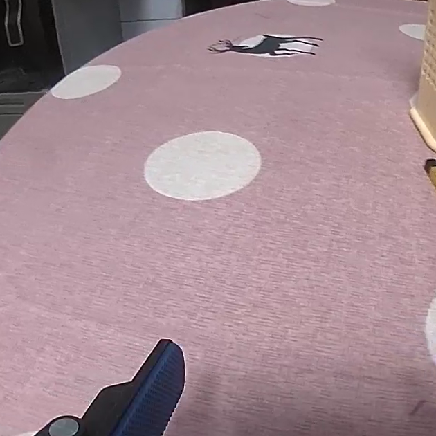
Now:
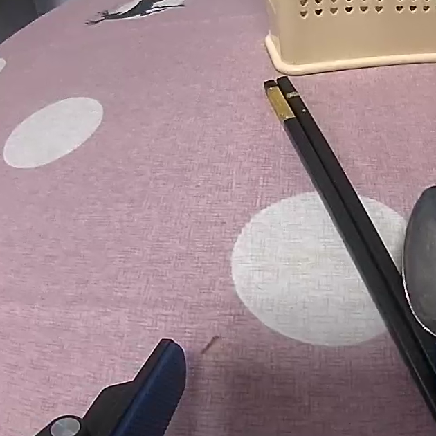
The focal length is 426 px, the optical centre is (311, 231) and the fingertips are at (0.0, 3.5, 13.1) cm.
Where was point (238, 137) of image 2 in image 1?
[409, 211]
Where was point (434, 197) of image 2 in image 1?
out of view
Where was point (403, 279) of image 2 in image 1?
out of view
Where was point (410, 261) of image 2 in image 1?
out of view
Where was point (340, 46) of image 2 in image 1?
out of view
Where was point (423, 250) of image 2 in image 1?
out of view
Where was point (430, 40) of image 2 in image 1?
out of view
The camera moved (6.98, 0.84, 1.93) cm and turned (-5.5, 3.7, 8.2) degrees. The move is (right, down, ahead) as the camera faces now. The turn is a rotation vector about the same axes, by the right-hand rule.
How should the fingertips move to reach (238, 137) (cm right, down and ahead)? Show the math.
Match in image 1: (409, 211)
Lens distortion: small
Without the rotation = (409, 211) rotated by (5.5, -3.7, -8.2) degrees = (375, 158)
Parallax in x = 375 - 238 = 137 px
Pixels from centre = 375 - 311 = 64 px
Depth = (focal length * move right - pixels from centre * move ahead) / parallax = (426 * 6.98 - 64 * 1.93) / 137 = (2973.48 - 123.52) / 137 = 2849.96 / 137 = 20.8 cm
Right of the camera ≈ -3.7 cm
Down from the camera ≈ -4.7 cm
From the fingertips = (right, down, depth) - fingertips = (-3.7, -4.7, 20.8) - (0.0, 3.5, 13.1) = (-3.7, -8.2, 7.7) cm
Would the fingertips close on that exact spot? no
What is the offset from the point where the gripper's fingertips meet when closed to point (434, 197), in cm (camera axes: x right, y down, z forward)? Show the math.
Match in image 1: out of view, so can't triangulate
Depth by eye ≈ 14.4 cm
Right of the camera ≈ 4.3 cm
Down from the camera ≈ -1.2 cm
From the fingertips = (right, down, depth) - fingertips = (4.3, -1.2, 14.4) - (0.0, 3.5, 13.1) = (4.3, -4.7, 1.3) cm
Would the fingertips close on that exact spot? no
